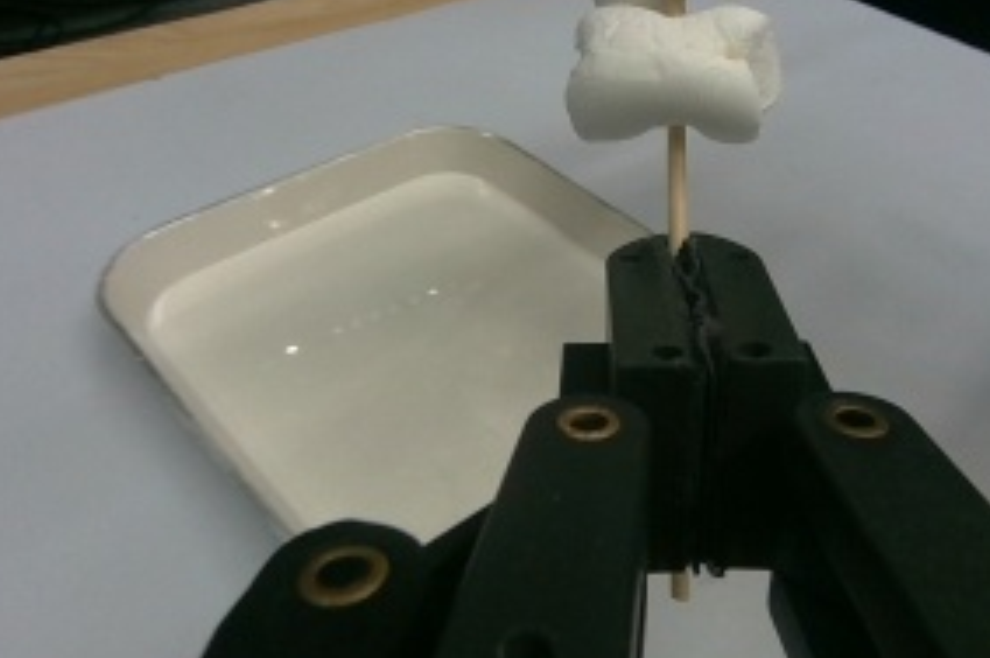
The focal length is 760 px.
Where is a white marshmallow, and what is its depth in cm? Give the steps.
Position in the image: (669, 71)
Opposite edges: (673, 19), (673, 124)
Apparent size = 124 - 19 = 105 px
Real size ≈ 1.4 cm
Depth = focal length * real size / apparent size = 760 * 1.4 / 105 = 10.1 cm
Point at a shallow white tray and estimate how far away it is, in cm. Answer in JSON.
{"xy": [351, 313], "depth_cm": 24.6}
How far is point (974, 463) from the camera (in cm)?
23.1
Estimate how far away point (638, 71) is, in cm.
9.4
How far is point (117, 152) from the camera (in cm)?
29.9
